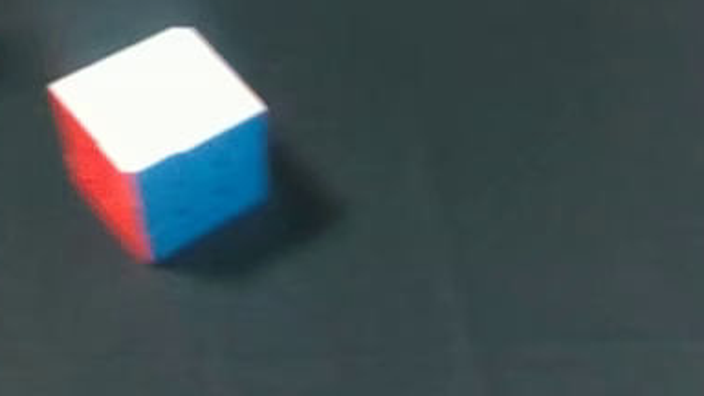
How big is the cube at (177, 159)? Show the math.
Physical span ≈ 7.7 cm
Opposite edges: (116, 54), (217, 226)
Apparent span = √((217 − 116)² + (226 − 54)²) = 199 px
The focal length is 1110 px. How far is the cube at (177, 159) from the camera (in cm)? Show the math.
Depth = focal length × physical span / apparent span = 1110 × 7.7 / 199 = 42.9 cm
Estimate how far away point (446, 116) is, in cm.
48.8
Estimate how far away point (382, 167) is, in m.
0.466
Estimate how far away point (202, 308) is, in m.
0.416
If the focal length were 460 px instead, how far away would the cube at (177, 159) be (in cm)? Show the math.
Depth = focal length × physical span / apparent span = 460 × 7.7 / 199 = 17.8 cm
